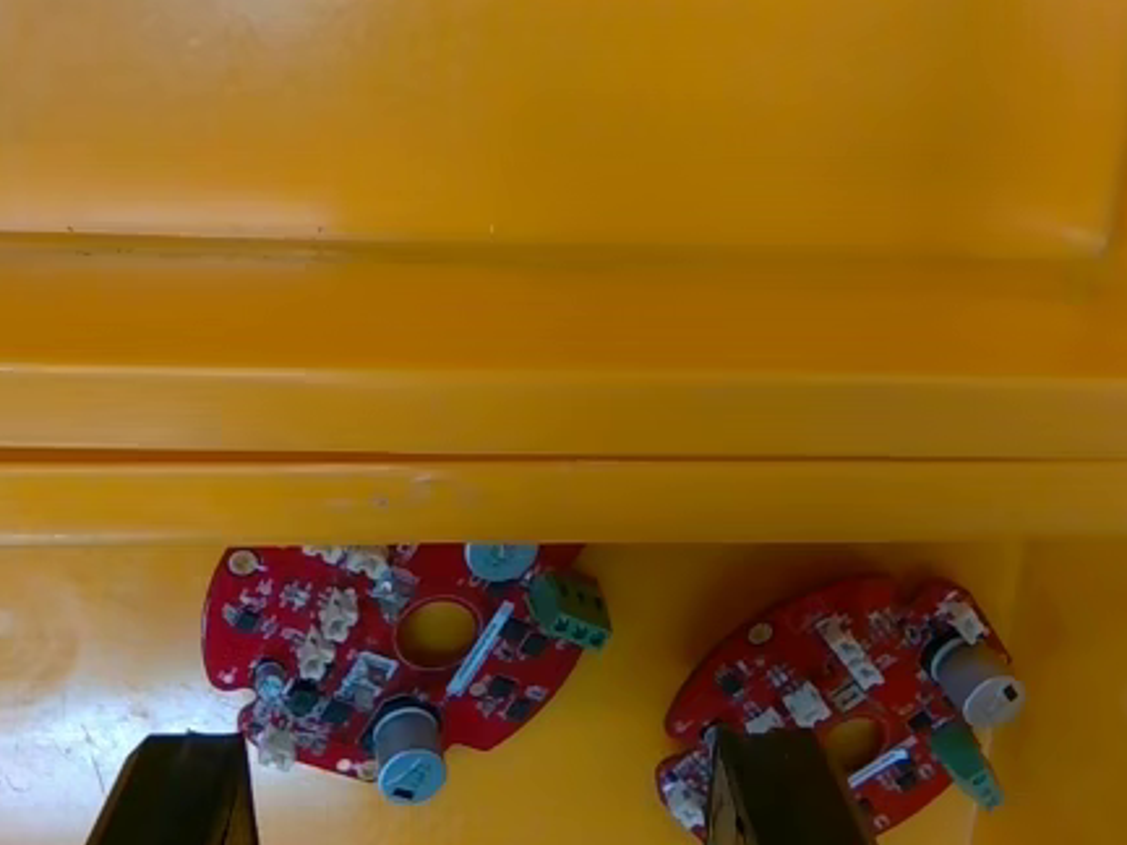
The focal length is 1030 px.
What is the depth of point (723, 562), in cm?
25.1
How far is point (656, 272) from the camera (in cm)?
22.1
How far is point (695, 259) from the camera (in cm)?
22.8
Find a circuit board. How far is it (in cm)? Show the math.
Pixel: (316, 650)
Endpoints: (204, 662), (575, 662)
Apparent size = 575 - 204 = 371 px
Actual size ≈ 8.8 cm
Depth = focal length × actual size / apparent size = 1030 × 8.8 / 371 = 24.4 cm
